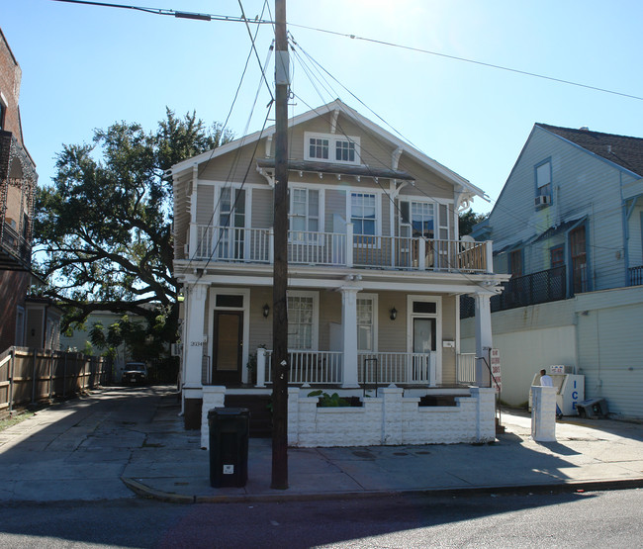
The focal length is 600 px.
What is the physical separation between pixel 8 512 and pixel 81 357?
18.3 m

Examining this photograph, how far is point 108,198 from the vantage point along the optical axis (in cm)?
3078

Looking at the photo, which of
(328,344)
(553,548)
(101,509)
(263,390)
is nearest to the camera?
(553,548)

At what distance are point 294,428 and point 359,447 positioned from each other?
4.62 feet

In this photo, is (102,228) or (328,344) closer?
(328,344)

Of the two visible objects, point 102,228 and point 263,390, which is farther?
point 102,228

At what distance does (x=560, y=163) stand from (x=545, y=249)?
3286 mm

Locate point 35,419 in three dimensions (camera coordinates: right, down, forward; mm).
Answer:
(-6871, 3489, 14430)

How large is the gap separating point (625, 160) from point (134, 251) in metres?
27.0

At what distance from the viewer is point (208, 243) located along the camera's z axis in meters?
15.2

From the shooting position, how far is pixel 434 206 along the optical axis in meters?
18.0

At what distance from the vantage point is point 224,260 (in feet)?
48.8

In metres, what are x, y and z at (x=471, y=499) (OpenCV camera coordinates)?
(2.17, 3.26, 8.73)

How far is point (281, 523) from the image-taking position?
6984 millimetres

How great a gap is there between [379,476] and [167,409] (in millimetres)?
11230

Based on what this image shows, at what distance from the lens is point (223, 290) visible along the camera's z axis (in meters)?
16.5

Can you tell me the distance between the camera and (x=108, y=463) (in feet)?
33.2

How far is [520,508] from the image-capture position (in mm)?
7988

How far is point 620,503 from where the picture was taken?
831 cm

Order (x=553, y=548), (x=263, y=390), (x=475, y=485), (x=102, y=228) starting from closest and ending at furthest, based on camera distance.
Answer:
(x=553, y=548) → (x=475, y=485) → (x=263, y=390) → (x=102, y=228)

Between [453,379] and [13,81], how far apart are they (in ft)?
57.3

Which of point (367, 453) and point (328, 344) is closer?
point (367, 453)

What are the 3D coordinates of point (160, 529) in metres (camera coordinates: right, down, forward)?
(-1.75, 2.77, 6.53)
